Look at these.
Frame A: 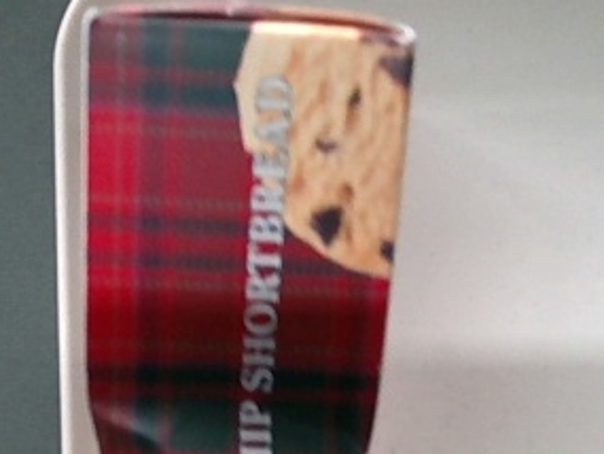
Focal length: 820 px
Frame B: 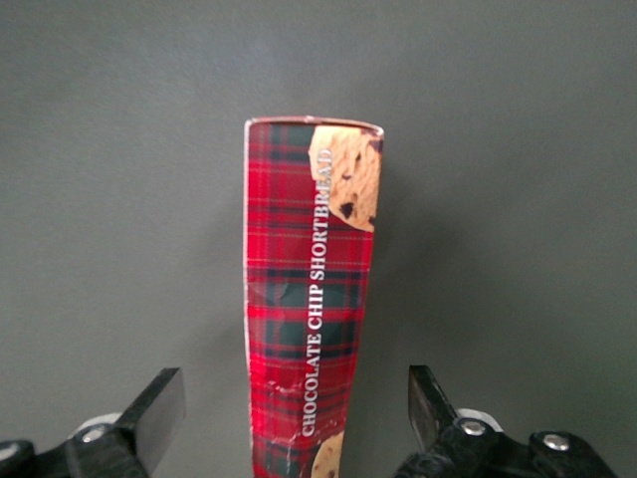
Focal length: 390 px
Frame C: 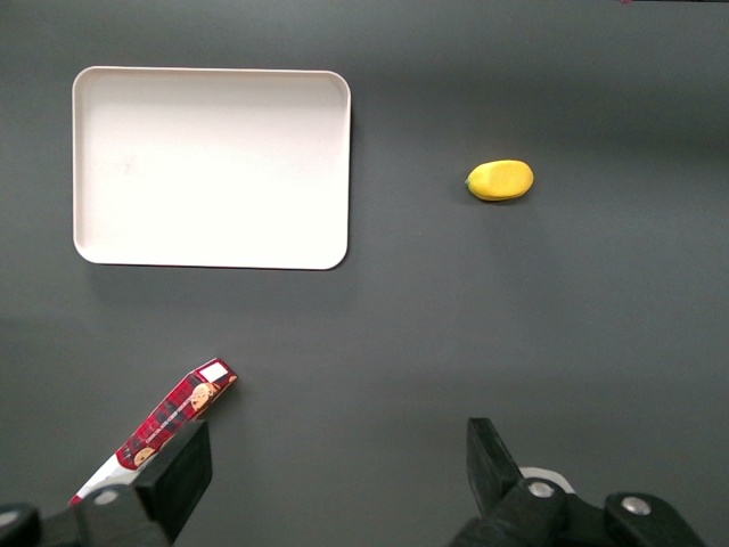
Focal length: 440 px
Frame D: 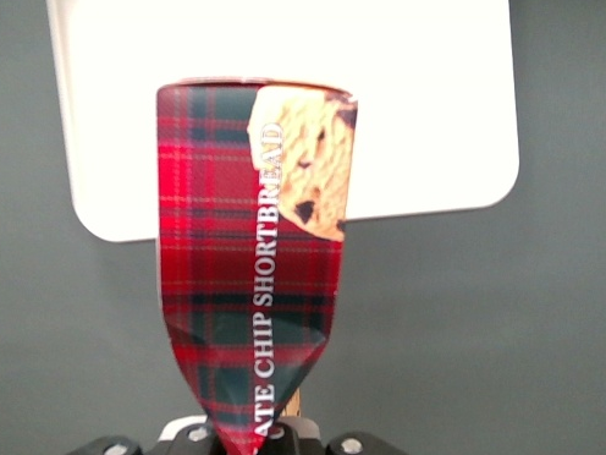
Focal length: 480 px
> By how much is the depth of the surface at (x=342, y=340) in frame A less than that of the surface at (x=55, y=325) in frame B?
10.4 cm
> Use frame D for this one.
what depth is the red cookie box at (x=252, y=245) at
About 10.5 cm
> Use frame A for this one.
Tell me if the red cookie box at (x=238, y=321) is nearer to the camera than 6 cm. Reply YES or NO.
NO
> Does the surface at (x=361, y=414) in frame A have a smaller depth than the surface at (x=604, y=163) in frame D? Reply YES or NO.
YES
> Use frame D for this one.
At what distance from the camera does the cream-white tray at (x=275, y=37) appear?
About 38.7 cm
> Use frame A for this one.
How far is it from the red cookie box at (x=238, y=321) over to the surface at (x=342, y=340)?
About 1.3 cm
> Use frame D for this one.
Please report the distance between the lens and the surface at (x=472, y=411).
About 42.4 cm
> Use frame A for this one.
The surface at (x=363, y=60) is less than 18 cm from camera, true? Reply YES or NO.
YES
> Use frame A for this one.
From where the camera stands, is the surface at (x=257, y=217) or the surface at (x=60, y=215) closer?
The surface at (x=257, y=217)
